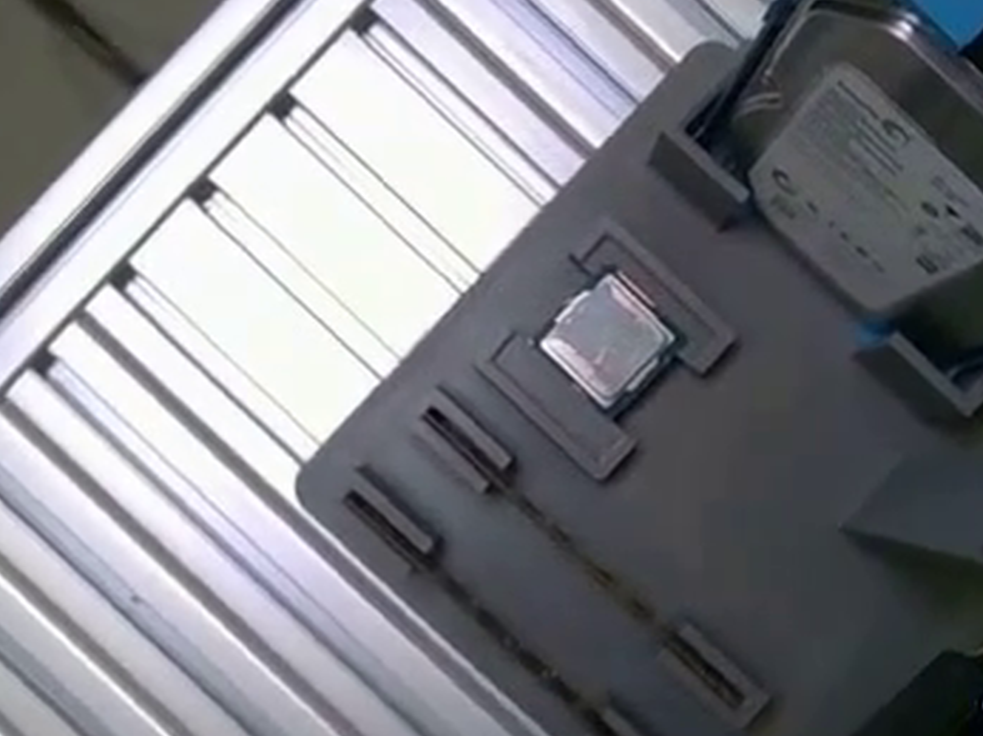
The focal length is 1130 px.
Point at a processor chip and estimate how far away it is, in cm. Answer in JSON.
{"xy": [612, 342], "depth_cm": 35.8}
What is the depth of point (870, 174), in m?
0.28
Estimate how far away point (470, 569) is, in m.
0.37
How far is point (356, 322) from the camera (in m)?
0.38
